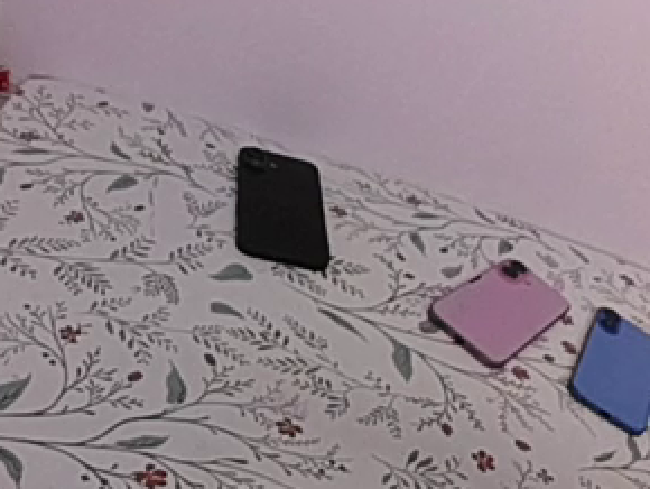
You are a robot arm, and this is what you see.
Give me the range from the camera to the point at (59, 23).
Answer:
It's roughly 0.634 m from the lens.
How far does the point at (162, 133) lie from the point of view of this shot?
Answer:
It's roughly 0.642 m from the lens.
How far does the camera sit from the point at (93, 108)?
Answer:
Depth: 0.638 m.
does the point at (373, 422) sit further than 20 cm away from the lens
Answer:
yes
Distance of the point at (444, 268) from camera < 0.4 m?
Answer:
no
